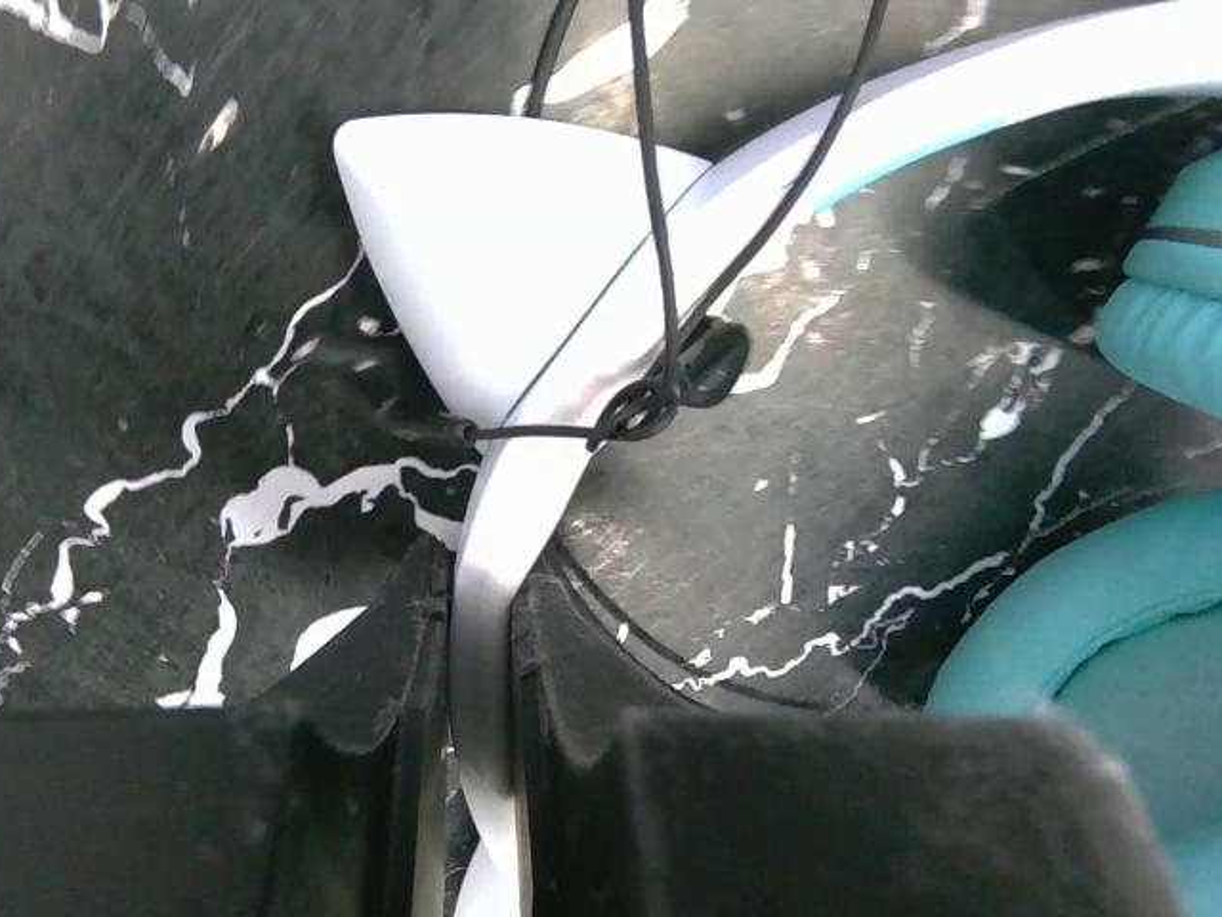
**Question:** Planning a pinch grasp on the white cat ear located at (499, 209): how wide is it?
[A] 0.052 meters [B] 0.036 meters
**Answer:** B

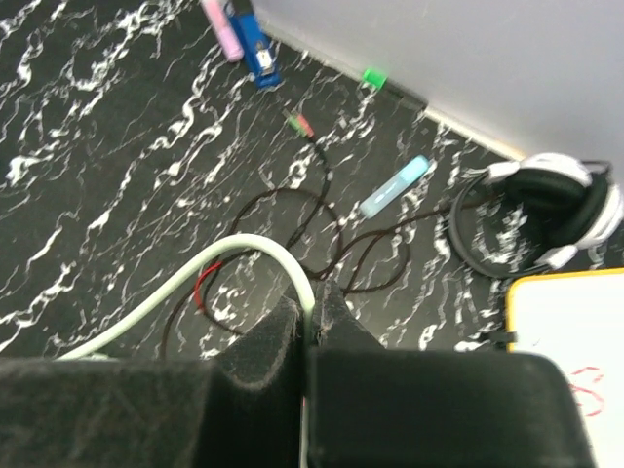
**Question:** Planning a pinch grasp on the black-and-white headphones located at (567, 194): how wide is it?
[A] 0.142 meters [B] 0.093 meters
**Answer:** A

